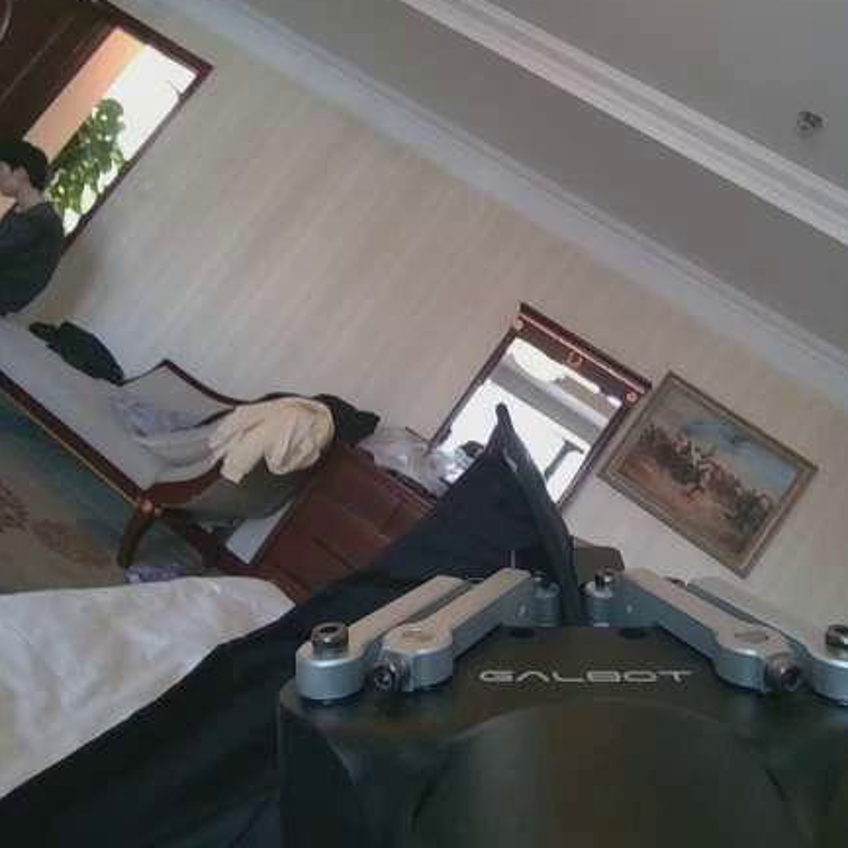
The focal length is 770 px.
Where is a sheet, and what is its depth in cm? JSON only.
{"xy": [18, 676], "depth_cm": 89.4}
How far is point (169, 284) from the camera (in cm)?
415.6
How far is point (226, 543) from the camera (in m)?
3.774
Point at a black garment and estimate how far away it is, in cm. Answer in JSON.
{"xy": [10, 265], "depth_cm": 344.8}
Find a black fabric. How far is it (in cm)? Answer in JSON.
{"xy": [67, 339], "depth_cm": 388.9}
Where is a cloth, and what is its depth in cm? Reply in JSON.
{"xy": [284, 431], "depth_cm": 305.7}
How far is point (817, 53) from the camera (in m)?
2.194
